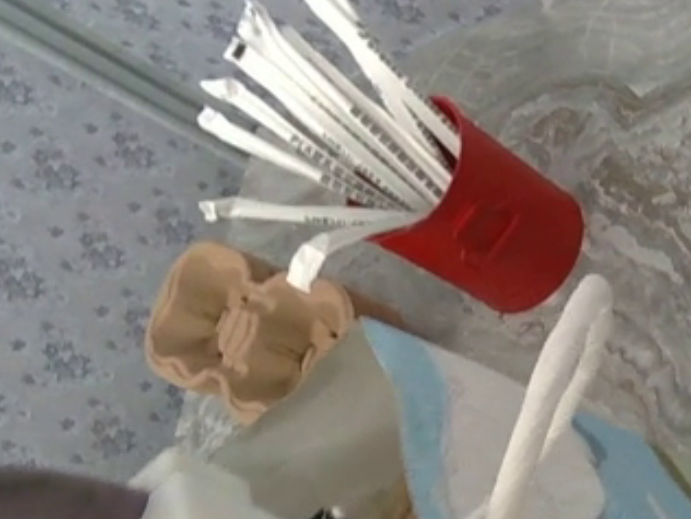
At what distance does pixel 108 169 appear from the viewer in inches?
36.36

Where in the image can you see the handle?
(539, 430)

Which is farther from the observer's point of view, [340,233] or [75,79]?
[75,79]

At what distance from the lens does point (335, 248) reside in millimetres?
415

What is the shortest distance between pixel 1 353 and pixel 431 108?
1.683 feet

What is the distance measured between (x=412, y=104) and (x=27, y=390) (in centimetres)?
50.9

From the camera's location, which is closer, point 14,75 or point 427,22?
point 427,22

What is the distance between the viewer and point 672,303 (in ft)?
1.491

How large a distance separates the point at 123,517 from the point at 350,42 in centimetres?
42.0

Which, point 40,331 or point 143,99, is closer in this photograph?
point 40,331

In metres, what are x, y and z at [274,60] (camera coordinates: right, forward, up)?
(-0.039, 0.523, 0.115)

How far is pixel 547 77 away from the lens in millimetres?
616

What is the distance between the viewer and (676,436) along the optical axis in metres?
0.419

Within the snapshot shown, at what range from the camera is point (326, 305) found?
551 millimetres

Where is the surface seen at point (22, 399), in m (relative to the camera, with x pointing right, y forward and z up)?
(-0.295, 0.828, -0.131)

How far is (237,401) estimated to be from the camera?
56.9 centimetres

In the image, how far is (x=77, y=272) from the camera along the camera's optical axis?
88.3 cm

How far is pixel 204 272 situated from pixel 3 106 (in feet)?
1.093
